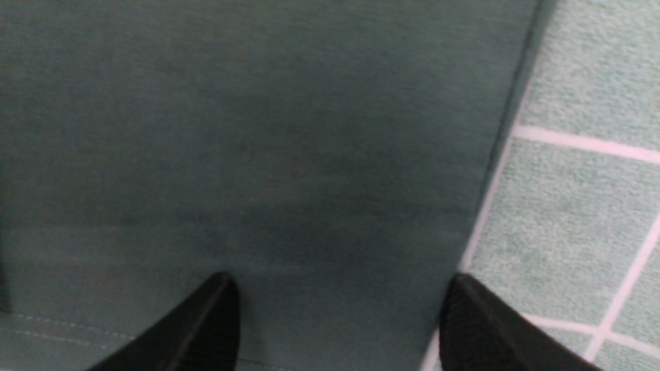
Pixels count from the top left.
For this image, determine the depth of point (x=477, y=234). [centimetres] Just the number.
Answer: 11.2
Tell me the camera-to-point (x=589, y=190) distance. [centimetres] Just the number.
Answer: 10.6
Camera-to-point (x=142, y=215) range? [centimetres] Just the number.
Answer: 11.2
